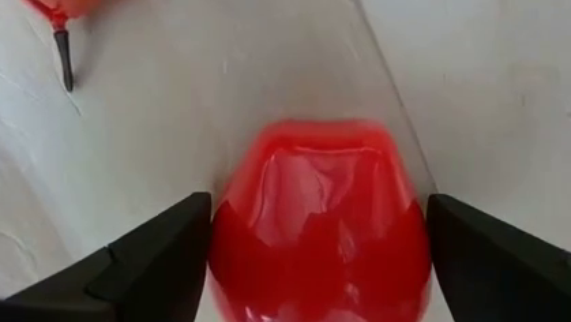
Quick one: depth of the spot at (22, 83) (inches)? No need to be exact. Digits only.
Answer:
4
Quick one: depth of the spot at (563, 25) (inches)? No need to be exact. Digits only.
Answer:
4
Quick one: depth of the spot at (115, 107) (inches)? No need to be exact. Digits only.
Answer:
4
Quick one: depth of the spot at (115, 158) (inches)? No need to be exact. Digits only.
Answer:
4
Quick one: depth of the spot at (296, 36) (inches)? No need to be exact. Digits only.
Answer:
4
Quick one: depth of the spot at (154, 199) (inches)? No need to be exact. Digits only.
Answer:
4
